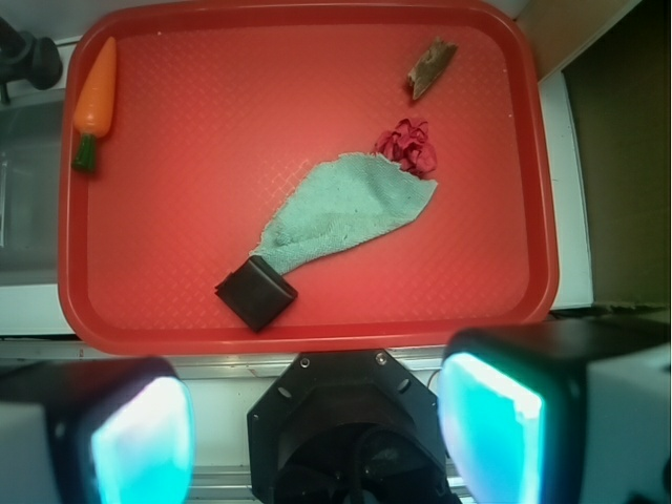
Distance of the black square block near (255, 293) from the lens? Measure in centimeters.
Roughly 27.4 cm from the viewpoint.
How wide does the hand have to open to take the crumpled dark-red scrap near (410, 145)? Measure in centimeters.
4.5 cm
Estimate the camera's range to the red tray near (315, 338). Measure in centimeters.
Its depth is about 27.8 cm.
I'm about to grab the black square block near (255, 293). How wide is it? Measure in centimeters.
Best guess: 5.0 cm.
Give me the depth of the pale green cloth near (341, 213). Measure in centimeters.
I'd say 29.3 cm.
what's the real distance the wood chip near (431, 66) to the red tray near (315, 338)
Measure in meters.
~0.250 m
